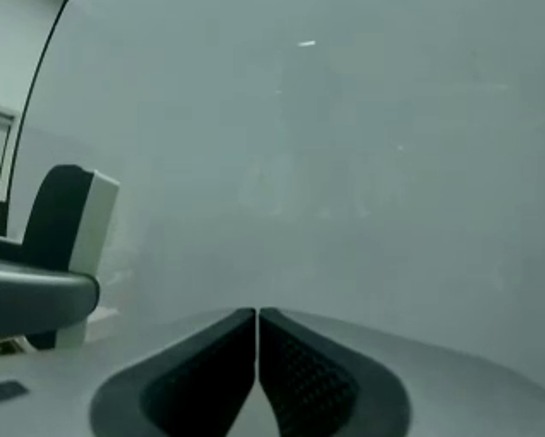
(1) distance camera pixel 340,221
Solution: 21.1 cm
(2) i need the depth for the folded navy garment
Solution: No folded navy garment in view, so I can't say.
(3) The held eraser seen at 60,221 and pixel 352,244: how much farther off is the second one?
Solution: 8.6 cm
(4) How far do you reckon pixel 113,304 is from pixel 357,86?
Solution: 36.2 cm
